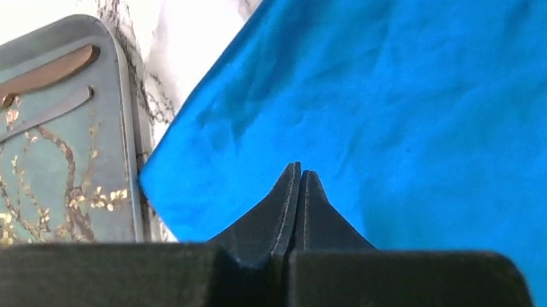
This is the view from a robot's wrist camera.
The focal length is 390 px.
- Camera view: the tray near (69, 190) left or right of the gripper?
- Left.
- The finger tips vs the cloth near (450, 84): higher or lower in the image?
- Lower.
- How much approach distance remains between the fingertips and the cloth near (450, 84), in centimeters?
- About 6 centimeters.
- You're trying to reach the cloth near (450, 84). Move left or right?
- Right.
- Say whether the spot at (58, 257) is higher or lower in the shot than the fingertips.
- Lower.
